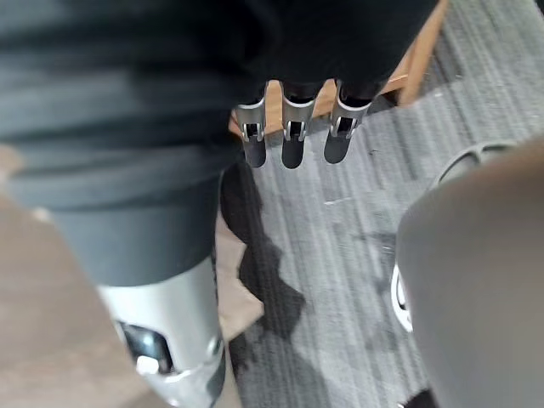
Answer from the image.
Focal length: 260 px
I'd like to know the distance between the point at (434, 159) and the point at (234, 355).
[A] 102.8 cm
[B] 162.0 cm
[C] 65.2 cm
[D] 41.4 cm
C
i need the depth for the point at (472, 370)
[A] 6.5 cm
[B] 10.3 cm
B
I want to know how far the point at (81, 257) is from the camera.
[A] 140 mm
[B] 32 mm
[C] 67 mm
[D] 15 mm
C
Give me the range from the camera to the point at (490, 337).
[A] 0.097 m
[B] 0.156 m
A
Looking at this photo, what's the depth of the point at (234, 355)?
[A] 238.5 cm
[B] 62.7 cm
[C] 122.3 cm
B
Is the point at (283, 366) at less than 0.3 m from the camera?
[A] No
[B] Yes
A
